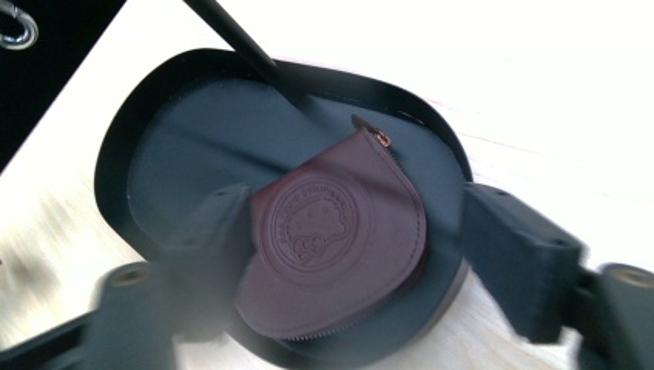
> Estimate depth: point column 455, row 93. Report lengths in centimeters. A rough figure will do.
About 19 centimeters.
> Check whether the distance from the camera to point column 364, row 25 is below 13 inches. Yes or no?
Yes.
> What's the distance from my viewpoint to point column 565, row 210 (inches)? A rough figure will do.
About 6 inches.
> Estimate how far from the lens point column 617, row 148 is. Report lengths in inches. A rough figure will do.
About 6 inches.
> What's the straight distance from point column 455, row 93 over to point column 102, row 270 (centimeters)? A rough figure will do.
About 29 centimeters.
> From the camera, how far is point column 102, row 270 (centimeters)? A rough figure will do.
About 27 centimeters.
